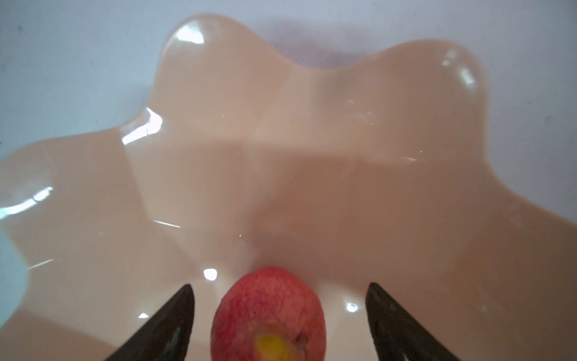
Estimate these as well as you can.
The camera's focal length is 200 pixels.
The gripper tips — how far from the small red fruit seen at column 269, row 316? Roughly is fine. 1 cm
